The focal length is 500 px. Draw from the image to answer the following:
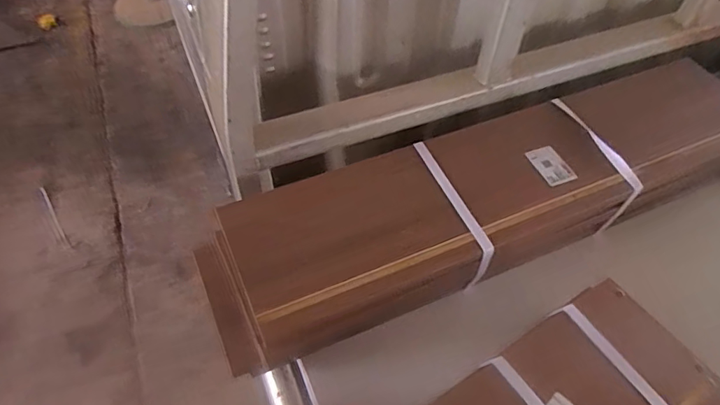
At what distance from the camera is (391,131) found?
65.4cm

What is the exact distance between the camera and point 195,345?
5.202 ft

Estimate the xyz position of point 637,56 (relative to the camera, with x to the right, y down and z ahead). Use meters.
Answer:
(0.430, -0.226, 0.773)

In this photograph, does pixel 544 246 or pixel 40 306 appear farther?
pixel 40 306

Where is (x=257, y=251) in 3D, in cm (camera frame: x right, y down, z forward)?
(-10.9, 5.2, 53.4)

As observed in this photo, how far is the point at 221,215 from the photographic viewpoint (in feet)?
1.831

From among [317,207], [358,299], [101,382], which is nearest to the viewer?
[358,299]

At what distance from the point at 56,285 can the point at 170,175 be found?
0.576m

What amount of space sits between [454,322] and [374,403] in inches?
5.37

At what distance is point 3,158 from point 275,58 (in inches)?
74.29

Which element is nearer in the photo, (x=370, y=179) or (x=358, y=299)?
(x=358, y=299)

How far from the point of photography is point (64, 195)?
197.4 centimetres

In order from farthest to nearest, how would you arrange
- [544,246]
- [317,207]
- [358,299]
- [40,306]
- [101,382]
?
[40,306], [101,382], [544,246], [317,207], [358,299]

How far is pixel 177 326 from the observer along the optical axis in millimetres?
1646

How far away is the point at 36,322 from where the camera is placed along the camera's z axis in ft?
5.522

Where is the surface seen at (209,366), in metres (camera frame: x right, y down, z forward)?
(-0.463, 0.506, 1.543)

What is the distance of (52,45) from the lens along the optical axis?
2400mm

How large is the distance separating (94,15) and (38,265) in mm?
1359

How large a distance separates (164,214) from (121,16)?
1204 millimetres

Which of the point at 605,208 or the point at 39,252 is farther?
the point at 39,252

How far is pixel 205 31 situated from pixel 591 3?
62.0 cm

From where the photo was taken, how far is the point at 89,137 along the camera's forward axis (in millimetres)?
2154

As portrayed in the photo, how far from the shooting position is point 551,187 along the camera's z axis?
1.981 feet
